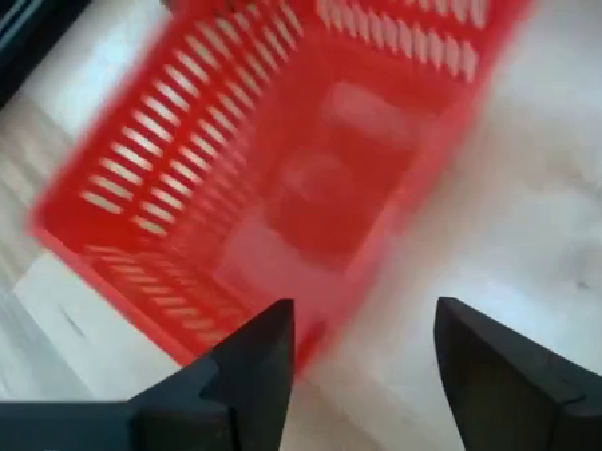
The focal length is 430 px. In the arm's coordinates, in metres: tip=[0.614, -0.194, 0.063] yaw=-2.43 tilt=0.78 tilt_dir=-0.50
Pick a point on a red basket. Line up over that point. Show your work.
Red basket: pixel (281, 161)
Going straight down, the gripper lands at: (407, 347)
Offset right in the picture ≈ -0.051 m
Offset up in the picture ≈ 0.086 m
Picture right, in the arm's axes = (cos(yaw), sin(yaw)) = (cos(-2.43), sin(-2.43)) = (-0.757, -0.653)
Picture up, in the arm's axes = (-sin(yaw), cos(yaw)) = (0.653, -0.757)
Move = offset right × picture right + offset up × picture up = -0.051 × (-0.757, -0.653) + 0.086 × (0.653, -0.757) = (0.095, -0.032) m
New position = tip + move = (0.614, -0.194) + (0.095, -0.032) = (0.709, -0.226) m
Length of the move = √(0.095² + (-0.032)²) = 0.100 m
Lined up before moving (within 0.02 m)? 0.100 ≥ 0.02, so no
